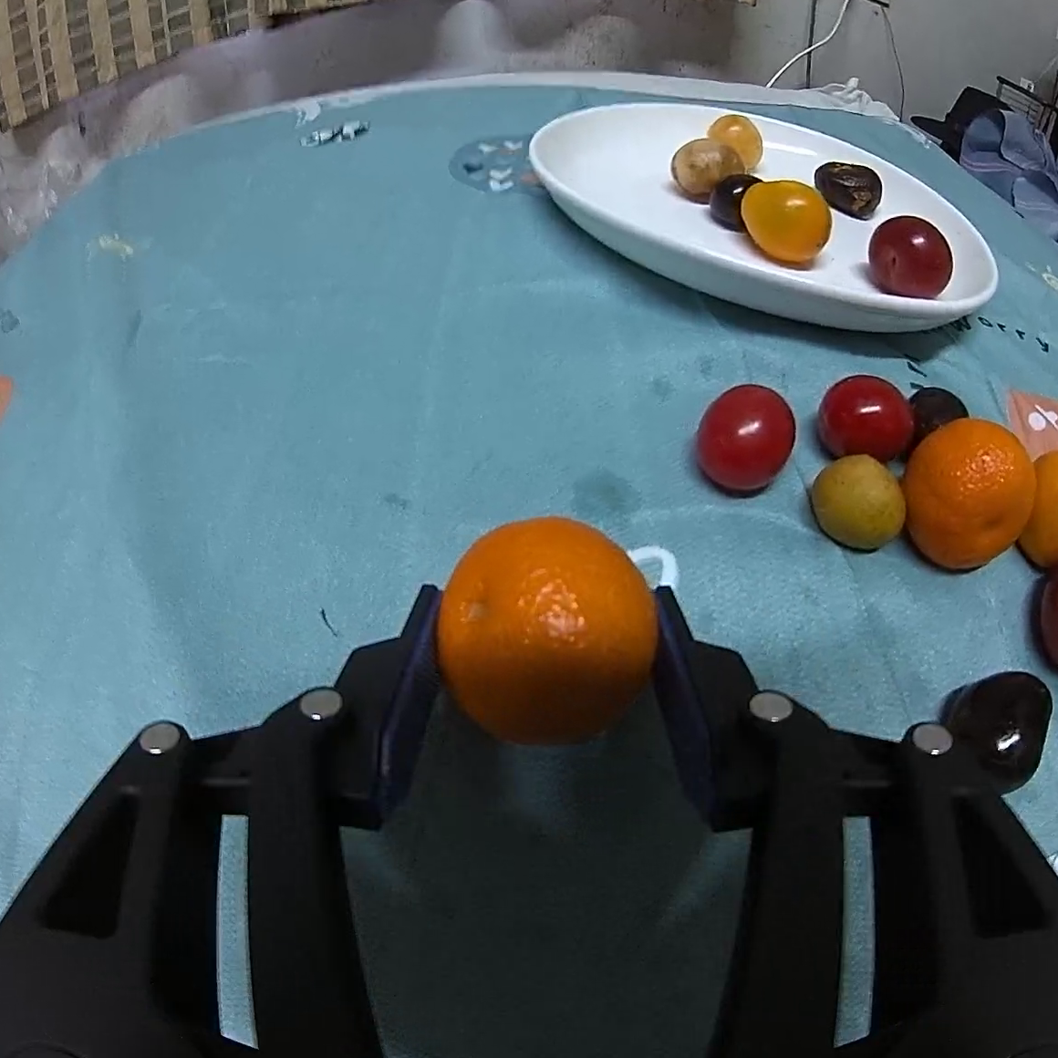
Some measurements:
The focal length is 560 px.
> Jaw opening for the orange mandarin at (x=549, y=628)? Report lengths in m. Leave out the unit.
0.041
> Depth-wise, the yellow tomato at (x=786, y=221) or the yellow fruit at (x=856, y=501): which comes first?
yellow fruit
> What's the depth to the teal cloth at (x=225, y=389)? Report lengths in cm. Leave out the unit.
17.8
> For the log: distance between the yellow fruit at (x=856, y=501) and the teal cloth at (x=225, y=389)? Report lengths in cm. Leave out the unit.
20.7
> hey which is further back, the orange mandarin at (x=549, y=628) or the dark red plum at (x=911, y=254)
dark red plum
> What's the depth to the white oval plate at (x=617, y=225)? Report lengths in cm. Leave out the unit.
19.4
